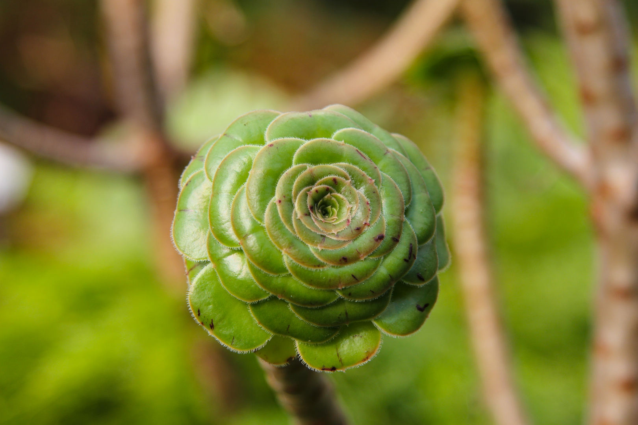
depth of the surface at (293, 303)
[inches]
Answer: ~9.4 in
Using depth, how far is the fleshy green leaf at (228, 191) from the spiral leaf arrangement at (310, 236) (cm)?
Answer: ~3.5 cm
